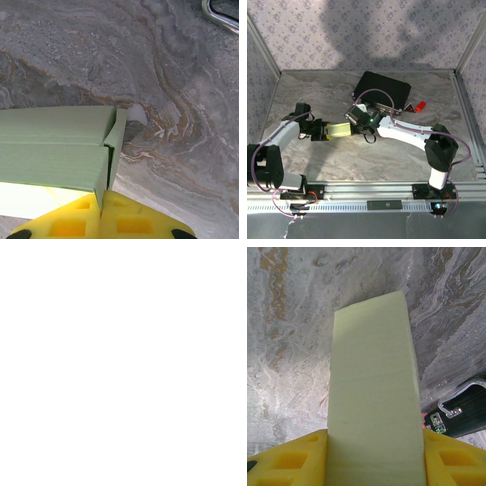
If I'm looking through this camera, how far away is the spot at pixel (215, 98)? About 20.8 centimeters.
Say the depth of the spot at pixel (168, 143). About 20.6 centimeters.
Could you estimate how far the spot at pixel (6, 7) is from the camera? About 23.4 centimeters.
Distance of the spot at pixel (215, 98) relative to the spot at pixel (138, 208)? About 15.9 centimeters.
